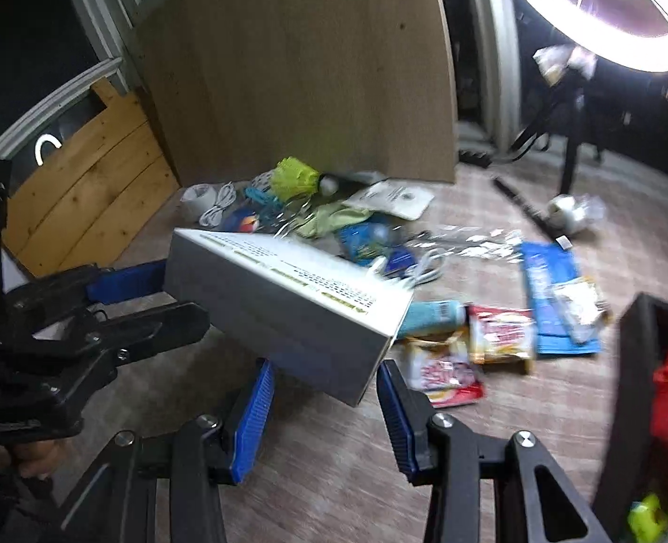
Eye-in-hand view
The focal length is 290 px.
- Along the viewing direction, how far away is the long white box located at column 286, row 300? Write numbers in words.
- one hundred sixteen millimetres
- Give me the depth of the blue packet located at column 544, row 305. Write numbers in words.
- two hundred eight millimetres
- How far away does point column 296, row 192 sit from the point where this was shot? Write numbers in words.
- three hundred sixty millimetres
- Distance from the long white box located at column 286, row 300 to point column 296, row 192? Write numbers in words.
- two hundred seventy millimetres
- camera to point column 418, row 510 distance pls
Write numbers in words.
- one hundred forty-one millimetres
- Which of point column 129, row 121 and point column 384, row 142 is the camera farther from?
- point column 129, row 121
